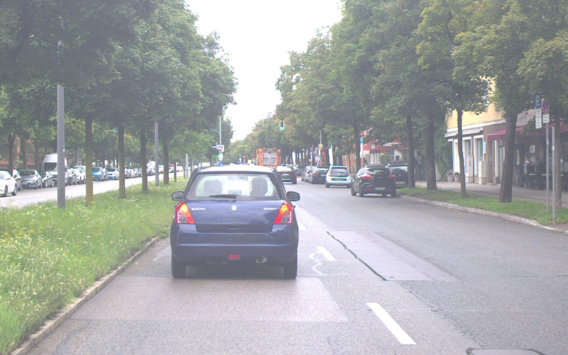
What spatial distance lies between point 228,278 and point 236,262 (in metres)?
0.31

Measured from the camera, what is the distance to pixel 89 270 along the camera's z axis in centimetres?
1387

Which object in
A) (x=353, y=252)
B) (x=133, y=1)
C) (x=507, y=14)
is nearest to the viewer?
(x=133, y=1)

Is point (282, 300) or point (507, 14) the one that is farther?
point (507, 14)

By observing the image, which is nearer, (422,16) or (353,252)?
(353,252)

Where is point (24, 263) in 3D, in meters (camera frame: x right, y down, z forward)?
(-2.77, 0.91, 12.97)

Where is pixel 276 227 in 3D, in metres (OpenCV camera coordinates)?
(-0.09, 0.62, 15.07)

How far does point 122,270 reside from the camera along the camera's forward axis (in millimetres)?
15972

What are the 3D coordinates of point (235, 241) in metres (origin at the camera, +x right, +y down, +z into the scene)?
(-0.59, 0.78, 14.95)

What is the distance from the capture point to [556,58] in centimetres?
3067

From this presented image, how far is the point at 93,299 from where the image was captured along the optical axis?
1275 cm

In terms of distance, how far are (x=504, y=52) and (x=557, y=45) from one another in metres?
2.34

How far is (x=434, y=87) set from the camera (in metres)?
46.5

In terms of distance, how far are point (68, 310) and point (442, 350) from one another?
3578mm

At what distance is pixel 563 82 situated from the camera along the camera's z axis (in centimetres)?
3139

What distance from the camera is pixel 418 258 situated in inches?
771

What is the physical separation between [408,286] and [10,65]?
7.77m

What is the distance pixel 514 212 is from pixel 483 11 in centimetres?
824

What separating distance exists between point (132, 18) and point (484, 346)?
10038 mm

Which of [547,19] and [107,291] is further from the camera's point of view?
[547,19]

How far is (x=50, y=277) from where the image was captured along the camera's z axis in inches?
440

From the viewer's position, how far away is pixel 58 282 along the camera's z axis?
11033 mm

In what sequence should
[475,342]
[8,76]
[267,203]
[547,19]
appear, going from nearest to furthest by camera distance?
[475,342], [267,203], [8,76], [547,19]
